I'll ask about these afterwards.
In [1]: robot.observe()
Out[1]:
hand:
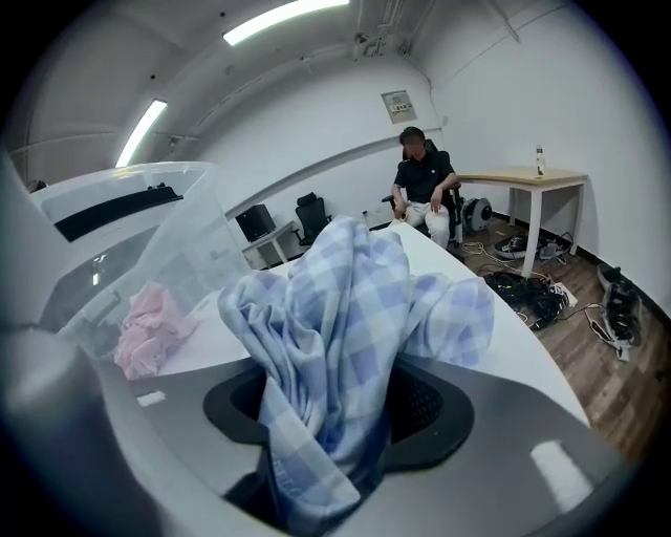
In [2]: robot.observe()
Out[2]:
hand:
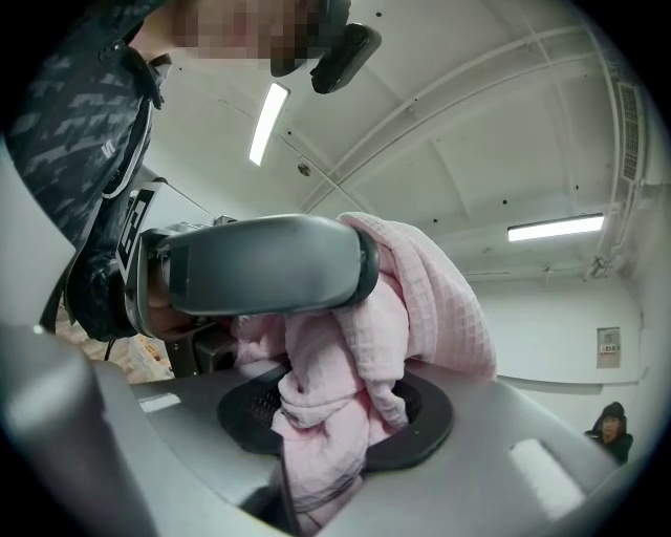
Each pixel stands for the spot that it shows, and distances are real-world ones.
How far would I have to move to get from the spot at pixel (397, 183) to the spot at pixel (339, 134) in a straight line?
3.5 feet

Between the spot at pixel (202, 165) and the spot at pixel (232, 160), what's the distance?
1.9 feet

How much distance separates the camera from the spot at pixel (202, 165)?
6.9 feet

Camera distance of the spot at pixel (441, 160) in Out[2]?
4.9 feet

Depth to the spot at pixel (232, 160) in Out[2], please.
8.0 feet

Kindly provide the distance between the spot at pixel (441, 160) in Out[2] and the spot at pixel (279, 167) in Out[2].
8.9 feet

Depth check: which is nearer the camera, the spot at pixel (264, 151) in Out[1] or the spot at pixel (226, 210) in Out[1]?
the spot at pixel (264, 151) in Out[1]

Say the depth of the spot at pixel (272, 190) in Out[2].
9.9 feet

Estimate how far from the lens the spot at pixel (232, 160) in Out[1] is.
7.1 feet

